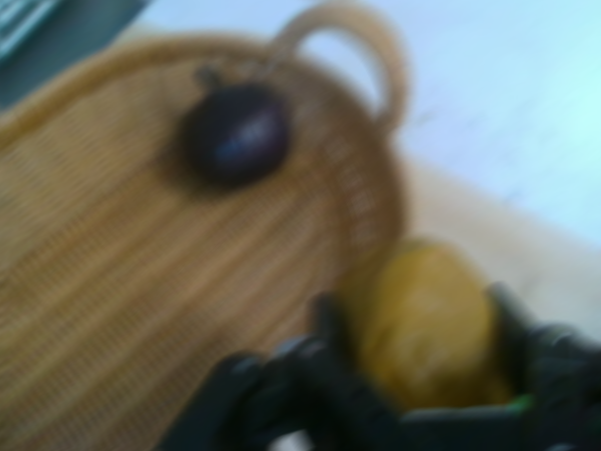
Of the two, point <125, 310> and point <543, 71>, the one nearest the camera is point <125, 310>.
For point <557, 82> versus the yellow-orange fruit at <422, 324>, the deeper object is point <557, 82>.
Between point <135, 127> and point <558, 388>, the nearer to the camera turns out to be point <558, 388>.
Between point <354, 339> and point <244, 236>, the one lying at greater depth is point <244, 236>.
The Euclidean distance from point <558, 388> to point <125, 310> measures 326 mm.
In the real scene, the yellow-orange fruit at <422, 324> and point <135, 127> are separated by 329 mm, point to point.
